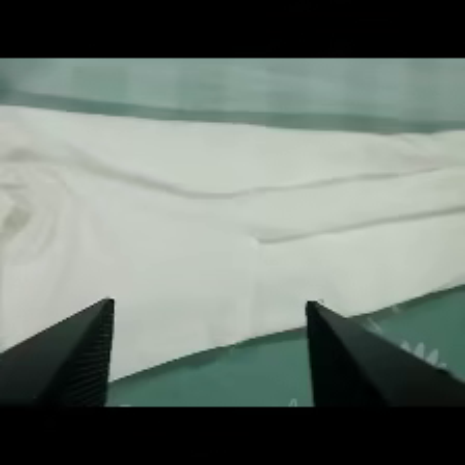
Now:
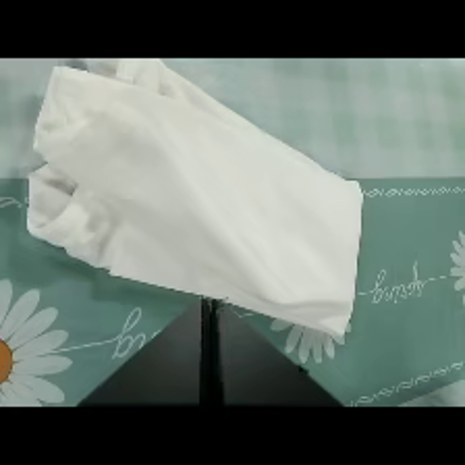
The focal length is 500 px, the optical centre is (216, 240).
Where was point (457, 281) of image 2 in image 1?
out of view
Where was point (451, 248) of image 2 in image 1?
out of view
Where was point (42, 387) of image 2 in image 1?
out of view
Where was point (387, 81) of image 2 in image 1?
out of view
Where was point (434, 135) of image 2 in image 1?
out of view
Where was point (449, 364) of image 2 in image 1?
out of view
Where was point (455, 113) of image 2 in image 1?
out of view
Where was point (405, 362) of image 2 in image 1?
out of view
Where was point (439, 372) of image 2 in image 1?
out of view
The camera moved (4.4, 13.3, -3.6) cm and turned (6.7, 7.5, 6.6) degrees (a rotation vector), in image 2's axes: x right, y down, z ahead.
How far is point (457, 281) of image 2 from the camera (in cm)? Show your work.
In image 1: out of view, so can't triangulate
Estimated depth: about 66.6 cm
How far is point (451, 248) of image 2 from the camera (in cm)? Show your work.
In image 1: out of view, so can't triangulate
Estimated depth: about 66.9 cm
